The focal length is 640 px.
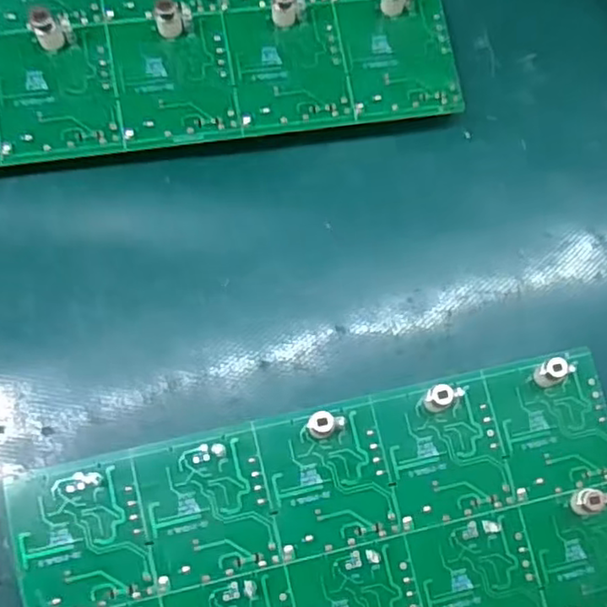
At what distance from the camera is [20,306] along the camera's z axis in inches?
9.91

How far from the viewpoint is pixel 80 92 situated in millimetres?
272

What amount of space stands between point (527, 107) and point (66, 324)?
212 mm

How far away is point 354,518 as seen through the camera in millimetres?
224

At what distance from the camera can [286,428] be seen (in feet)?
0.77

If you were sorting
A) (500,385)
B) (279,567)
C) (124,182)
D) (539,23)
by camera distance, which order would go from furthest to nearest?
(539,23) > (124,182) > (500,385) > (279,567)

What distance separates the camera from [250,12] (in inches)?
11.35

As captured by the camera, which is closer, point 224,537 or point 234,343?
point 224,537

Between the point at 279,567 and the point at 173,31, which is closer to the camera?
the point at 279,567

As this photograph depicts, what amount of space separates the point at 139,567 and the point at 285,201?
153 mm

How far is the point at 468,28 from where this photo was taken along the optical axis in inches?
11.91

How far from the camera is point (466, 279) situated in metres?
0.27

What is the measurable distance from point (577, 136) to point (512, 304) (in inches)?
3.22

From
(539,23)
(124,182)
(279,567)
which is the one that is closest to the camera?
(279,567)

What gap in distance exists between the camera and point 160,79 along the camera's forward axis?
10.87 inches

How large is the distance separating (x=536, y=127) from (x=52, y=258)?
20.7 cm

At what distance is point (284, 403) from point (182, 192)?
9.4 centimetres

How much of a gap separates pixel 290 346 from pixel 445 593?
0.11 m

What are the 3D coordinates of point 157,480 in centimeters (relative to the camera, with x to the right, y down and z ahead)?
(-5.3, 6.5, 22.6)

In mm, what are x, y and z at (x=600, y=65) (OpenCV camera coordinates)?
(132, -101, 301)

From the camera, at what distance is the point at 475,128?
28.7 centimetres

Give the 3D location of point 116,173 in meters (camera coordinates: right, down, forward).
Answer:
(-0.073, -0.048, 0.271)

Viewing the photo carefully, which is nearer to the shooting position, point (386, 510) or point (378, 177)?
point (386, 510)
